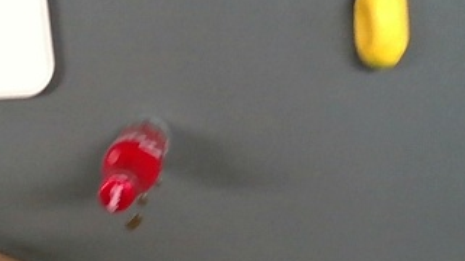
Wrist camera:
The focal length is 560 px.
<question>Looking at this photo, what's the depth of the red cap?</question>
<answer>17.0 inches</answer>
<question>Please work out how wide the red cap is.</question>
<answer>1.1 inches</answer>
